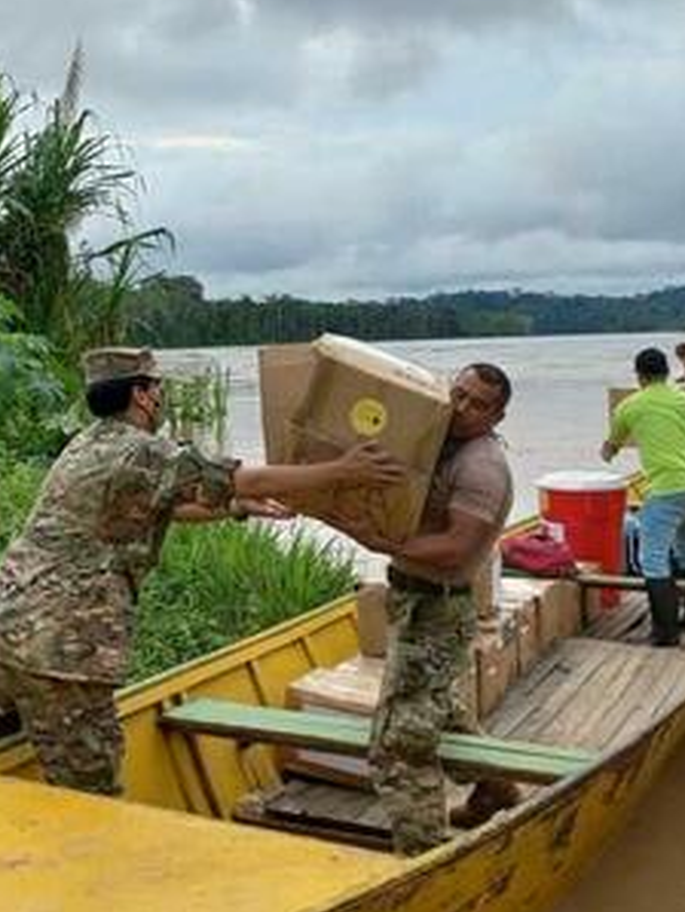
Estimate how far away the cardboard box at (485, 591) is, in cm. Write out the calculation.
Endpoints: (488, 556), (484, 621)
Actual size ≈ 30.2 cm
Size in pixels = √((488 − 484)² + (621 − 556)²) = 65 px
Focal length ≈ 1190 px
Depth = focal length × actual size ÷ size in pixels = 1190 × 30.2 ÷ 65 = 552.9 cm
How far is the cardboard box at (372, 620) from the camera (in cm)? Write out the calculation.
Endpoints: (372, 582), (372, 658)
Actual size ≈ 33.2 cm
Size in pixels = 658 − 582 = 76 px
Depth = focal length × actual size ÷ size in pixels = 1190 × 33.2 ÷ 76 = 519.8 cm
